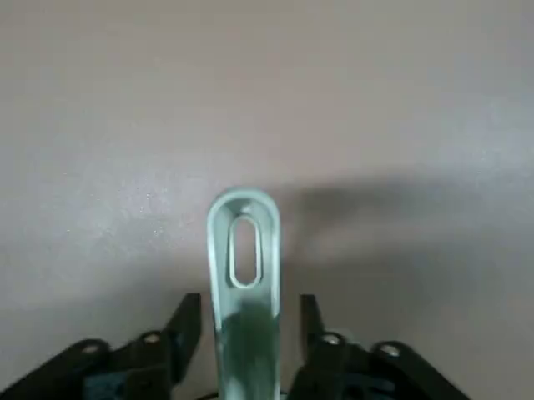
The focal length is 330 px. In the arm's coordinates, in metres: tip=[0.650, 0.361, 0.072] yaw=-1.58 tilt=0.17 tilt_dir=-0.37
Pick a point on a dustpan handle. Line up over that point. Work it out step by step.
Dustpan handle: pixel (244, 266)
Where the gripper would land: (251, 309)
Error right in the picture ≈ -0.005 m
Error up in the picture ≈ 0.010 m
Picture right, in the arm's axes = (cos(yaw), sin(yaw)) = (cos(-1.58), sin(-1.58)) = (-0.009, -1.000)
Picture up, in the arm's axes = (-sin(yaw), cos(yaw)) = (1.000, -0.009)
Move = error right × picture right + error up × picture up = -0.005 × (-0.009, -1.000) + 0.010 × (1.000, -0.009) = (0.010, 0.005) m
New position = tip + move = (0.650, 0.361) + (0.010, 0.005) = (0.660, 0.366) m
Length of the move = √(0.010² + 0.005²) = 0.011 m
Lined up before the move (within 0.02 m)? 0.011 < 0.02, so yes
